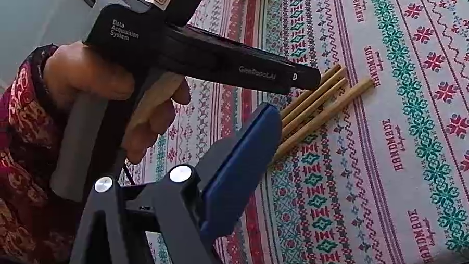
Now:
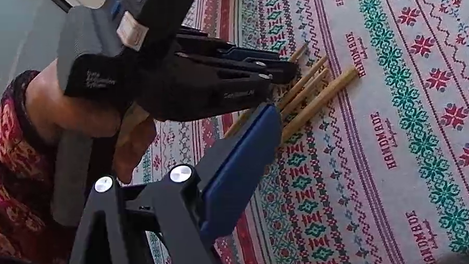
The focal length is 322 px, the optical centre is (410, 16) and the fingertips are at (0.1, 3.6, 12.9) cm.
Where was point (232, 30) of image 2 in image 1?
[256, 37]
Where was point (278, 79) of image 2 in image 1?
[298, 82]
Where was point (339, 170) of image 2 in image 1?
[349, 169]
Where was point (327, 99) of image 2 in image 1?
[343, 105]
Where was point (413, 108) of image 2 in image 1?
[421, 116]
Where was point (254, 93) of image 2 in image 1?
[275, 78]
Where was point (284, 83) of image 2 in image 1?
[304, 88]
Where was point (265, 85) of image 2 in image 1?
[287, 73]
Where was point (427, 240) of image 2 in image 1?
[425, 238]
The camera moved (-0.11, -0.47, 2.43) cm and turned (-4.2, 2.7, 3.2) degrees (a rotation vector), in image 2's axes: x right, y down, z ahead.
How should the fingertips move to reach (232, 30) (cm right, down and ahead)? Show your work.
In image 1: (256, 37)
Lens distortion: too large to triangulate
Depth by eye ~ 30.0 cm
Right of the camera ~ -18.7 cm
Down from the camera ~ 1.5 cm
From the fingertips = (right, down, depth) - fingertips = (-18.7, 1.5, 30.0) - (0.1, 3.6, 12.9) = (-18.8, -2.1, 17.1) cm
Between the fingers? no
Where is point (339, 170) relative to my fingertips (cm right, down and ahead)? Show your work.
In image 1: (349, 169)
Lens distortion: large, but it mostly cancels out here
Corrected for the turn = (349, 169) rotated by (4.2, -2.7, -3.2) degrees = (343, 146)
Disparity in y = 146 - 170 = -24 px
Pixels from centre = 146 - 16 = 130 px
Depth = (focal length * move down - pixels from centre * move ahead) / disparity = (322 * (-0.47) - 130 * 2.43) / (-24) = (-151.34 - 315.9) / (-24) = -467.24 / (-24) = 19.5 cm
Right of the camera ~ -4.8 cm
Down from the camera ~ 10.3 cm
From the fingertips = (right, down, depth) - fingertips = (-4.8, 10.3, 19.5) - (0.1, 3.6, 12.9) = (-4.9, 6.7, 6.6) cm
Between the fingers? no
